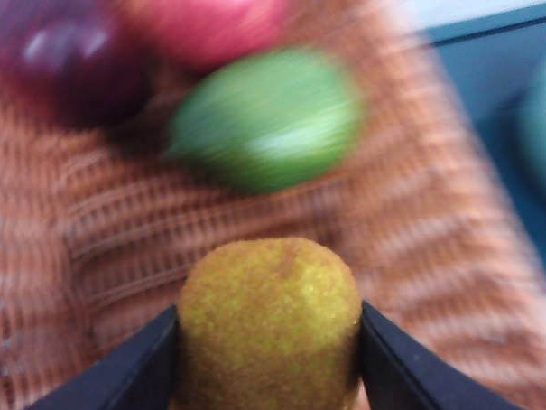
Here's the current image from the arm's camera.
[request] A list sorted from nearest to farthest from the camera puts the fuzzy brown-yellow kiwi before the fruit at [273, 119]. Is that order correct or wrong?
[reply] correct
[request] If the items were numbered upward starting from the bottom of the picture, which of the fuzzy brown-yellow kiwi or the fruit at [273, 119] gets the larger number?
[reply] the fruit
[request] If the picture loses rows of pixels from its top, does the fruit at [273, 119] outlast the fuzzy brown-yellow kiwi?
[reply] no
